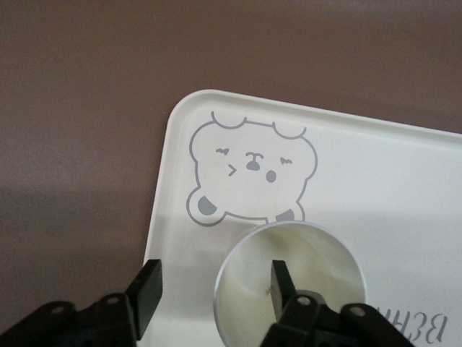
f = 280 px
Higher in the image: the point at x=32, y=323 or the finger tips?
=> the finger tips
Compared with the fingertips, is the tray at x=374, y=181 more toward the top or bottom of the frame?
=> top
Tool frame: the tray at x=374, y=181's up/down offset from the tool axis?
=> 0.053 metres up
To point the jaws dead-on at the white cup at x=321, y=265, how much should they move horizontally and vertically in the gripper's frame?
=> 0.069 metres right and 0.001 metres up
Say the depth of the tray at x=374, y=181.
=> about 0.231 metres
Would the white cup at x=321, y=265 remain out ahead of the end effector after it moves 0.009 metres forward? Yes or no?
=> yes
